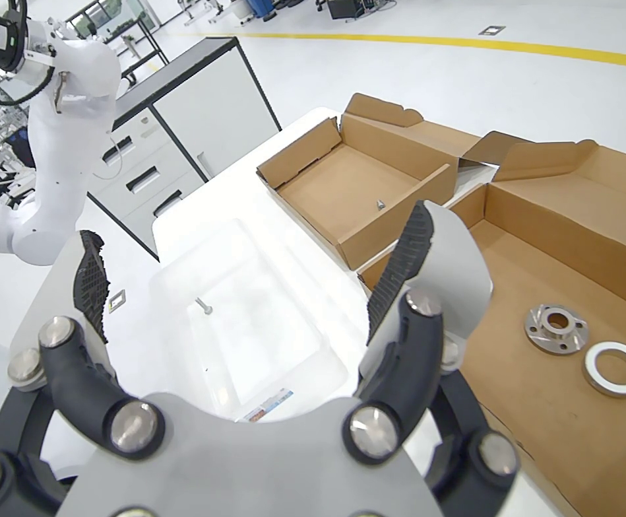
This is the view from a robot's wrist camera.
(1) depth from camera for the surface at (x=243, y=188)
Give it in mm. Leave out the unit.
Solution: 767
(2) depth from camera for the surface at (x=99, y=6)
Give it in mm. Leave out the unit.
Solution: 3812
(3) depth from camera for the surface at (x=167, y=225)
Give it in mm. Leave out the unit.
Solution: 804
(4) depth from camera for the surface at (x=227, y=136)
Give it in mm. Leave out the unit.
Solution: 1127
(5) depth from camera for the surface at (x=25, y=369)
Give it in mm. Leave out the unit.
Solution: 65
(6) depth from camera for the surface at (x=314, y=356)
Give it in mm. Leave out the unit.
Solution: 460
